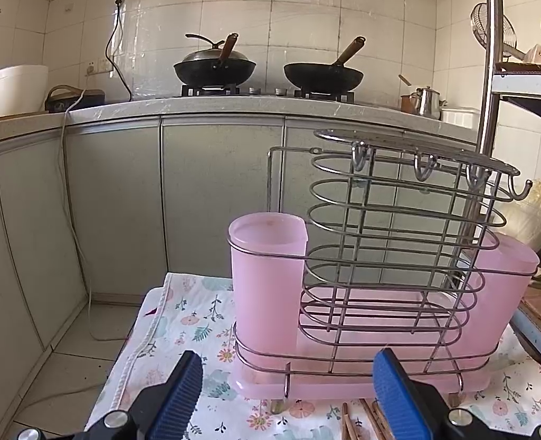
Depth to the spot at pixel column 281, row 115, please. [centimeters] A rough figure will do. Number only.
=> 99
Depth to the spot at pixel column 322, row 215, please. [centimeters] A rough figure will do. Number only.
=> 110
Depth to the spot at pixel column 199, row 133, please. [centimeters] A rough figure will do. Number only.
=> 100
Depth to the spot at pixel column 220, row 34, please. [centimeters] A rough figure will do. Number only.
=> 140
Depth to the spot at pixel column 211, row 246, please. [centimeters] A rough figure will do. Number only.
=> 113
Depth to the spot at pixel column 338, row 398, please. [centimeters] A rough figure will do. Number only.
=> 26
